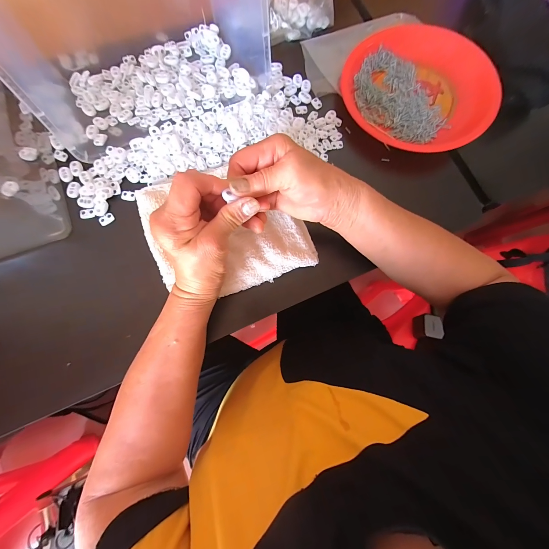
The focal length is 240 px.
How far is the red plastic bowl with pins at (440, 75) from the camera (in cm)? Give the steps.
Edge pixels: (339, 88), (501, 88)
Real size ≈ 24.7 cm
Apparent size = 501 - 339 = 162 px
Depth = focal length · real size / apparent size = 240 · 24.7 / 162 = 36.6 cm
